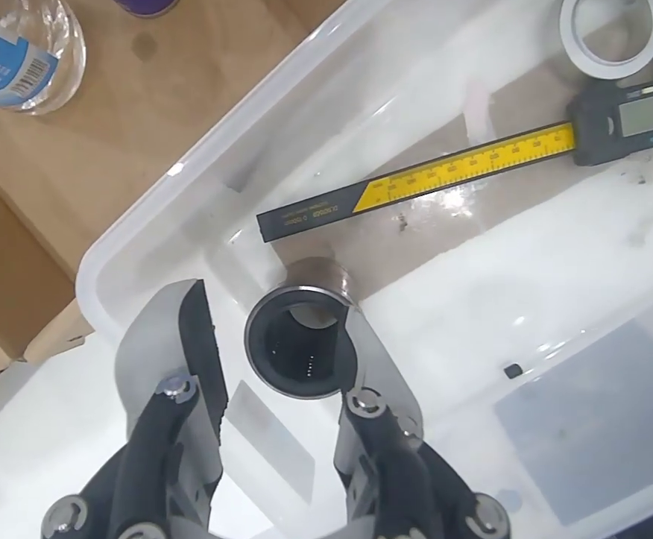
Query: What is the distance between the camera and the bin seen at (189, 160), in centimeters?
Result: 10.7
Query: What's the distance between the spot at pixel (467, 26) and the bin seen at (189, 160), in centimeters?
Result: 16.1
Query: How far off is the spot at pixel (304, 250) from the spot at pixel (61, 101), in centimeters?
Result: 16.0
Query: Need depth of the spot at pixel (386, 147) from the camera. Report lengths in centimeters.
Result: 20.0
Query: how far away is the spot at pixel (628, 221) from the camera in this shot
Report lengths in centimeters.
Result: 20.6
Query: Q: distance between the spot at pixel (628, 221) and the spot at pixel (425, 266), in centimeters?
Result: 10.7
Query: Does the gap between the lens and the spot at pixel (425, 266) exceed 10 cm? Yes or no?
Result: yes
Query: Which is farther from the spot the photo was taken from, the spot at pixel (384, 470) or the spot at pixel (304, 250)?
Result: spot at pixel (304, 250)
